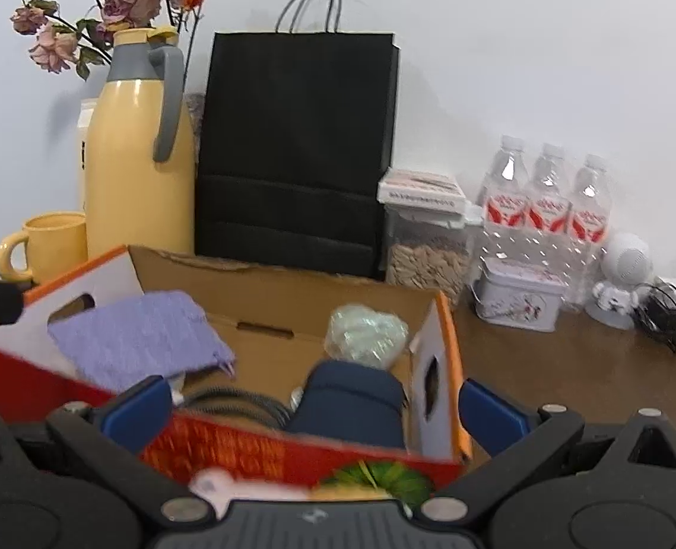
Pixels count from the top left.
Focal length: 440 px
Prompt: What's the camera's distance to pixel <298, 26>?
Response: 0.592 m, roughly.

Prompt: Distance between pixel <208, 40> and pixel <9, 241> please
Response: I get 0.438 m.

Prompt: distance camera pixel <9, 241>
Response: Its depth is about 0.430 m.

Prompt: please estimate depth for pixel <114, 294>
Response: Looks like 0.404 m.

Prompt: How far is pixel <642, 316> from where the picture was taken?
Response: Close to 0.556 m.

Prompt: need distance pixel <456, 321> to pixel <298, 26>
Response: ~0.482 m

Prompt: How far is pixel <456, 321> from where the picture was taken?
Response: Estimated at 0.522 m.

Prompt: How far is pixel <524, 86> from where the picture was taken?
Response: Looks like 0.551 m.

